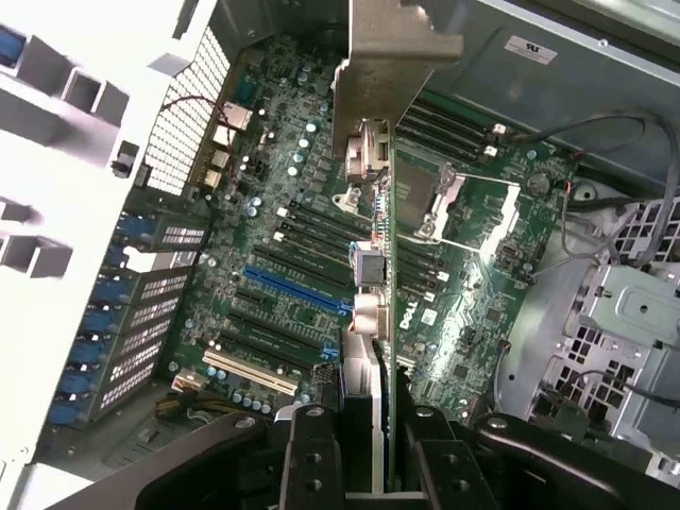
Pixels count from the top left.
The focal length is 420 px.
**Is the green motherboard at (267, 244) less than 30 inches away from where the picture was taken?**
yes

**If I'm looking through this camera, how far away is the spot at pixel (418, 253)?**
14.6 inches

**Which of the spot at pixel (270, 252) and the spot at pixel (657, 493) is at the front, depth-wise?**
the spot at pixel (657, 493)

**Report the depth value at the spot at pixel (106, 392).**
11.0 inches

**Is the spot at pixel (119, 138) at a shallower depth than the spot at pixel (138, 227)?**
yes

